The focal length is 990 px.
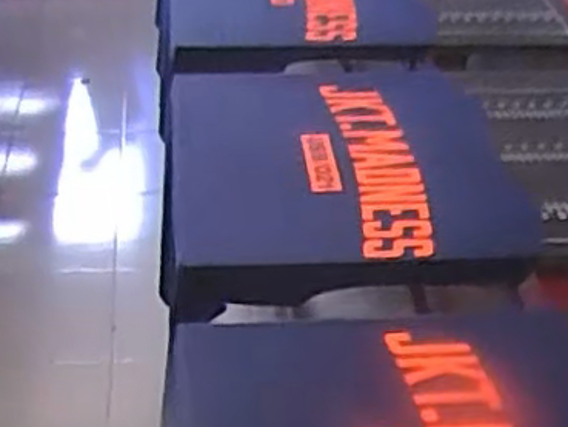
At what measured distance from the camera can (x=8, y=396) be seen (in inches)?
76.74

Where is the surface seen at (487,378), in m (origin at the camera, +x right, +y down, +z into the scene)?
(0.177, 0.144, 0.866)

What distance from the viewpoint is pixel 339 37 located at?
1380mm

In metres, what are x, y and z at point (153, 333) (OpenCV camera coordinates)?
(-0.268, 0.246, 2.015)

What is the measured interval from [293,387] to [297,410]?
24 mm

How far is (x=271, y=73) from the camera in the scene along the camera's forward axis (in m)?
1.254

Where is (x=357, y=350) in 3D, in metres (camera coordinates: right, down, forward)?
(0.064, 0.119, 0.858)

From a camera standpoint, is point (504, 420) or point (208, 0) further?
point (208, 0)

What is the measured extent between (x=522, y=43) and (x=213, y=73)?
44.4cm

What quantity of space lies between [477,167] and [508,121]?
0.123m

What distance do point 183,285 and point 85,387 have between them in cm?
104.8

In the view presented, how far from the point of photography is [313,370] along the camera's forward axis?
32.93 inches

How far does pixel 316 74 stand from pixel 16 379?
1.035m

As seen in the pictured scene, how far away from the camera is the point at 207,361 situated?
33.00 inches

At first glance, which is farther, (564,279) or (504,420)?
(564,279)

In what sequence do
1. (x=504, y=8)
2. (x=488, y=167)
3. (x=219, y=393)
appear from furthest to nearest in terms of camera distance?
1. (x=504, y=8)
2. (x=488, y=167)
3. (x=219, y=393)

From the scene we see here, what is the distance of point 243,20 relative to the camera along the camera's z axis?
142.4 cm

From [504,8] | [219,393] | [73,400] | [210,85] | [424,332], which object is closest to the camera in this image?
[219,393]

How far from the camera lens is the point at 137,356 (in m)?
1.983

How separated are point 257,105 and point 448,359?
0.464m

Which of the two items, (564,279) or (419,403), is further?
(564,279)

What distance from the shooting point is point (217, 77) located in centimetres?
124.7

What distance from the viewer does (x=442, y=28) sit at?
1.406 meters
